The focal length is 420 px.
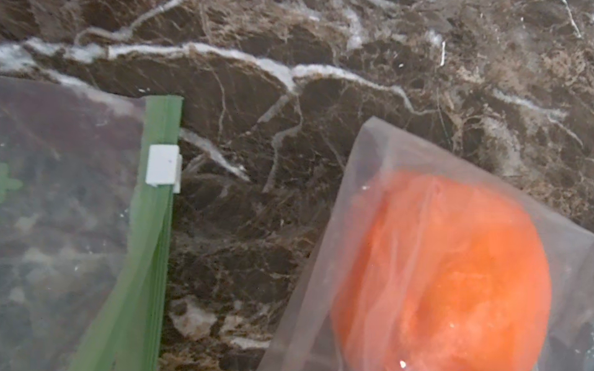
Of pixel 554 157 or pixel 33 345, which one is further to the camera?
pixel 554 157

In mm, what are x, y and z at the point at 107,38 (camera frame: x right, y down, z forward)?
(-72, -52, 176)

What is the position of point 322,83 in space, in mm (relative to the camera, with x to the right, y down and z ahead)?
(13, -42, 191)

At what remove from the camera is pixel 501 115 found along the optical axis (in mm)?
208

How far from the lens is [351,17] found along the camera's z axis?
20.2 cm

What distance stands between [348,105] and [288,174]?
0.04m

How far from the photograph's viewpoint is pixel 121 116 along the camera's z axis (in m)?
0.17

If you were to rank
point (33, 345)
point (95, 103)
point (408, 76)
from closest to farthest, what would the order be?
point (33, 345), point (95, 103), point (408, 76)

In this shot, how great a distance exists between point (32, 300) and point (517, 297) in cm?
15.8

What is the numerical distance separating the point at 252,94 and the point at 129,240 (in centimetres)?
7.3

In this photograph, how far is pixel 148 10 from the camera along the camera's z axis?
0.18 m

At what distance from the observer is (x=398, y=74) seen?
20.0 centimetres

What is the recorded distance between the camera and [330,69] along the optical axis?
0.19 m

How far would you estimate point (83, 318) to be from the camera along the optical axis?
5.96 inches

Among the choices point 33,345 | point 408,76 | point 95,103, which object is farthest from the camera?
point 408,76

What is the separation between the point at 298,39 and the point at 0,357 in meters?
0.16

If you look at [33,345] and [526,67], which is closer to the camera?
[33,345]

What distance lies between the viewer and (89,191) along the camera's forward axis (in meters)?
0.16

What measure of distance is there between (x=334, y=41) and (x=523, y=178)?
114mm

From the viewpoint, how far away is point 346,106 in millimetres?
191

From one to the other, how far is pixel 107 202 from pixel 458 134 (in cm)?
15.6

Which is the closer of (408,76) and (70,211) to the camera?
(70,211)

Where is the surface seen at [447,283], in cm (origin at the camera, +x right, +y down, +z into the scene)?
(4.3, 2.6, 11.2)
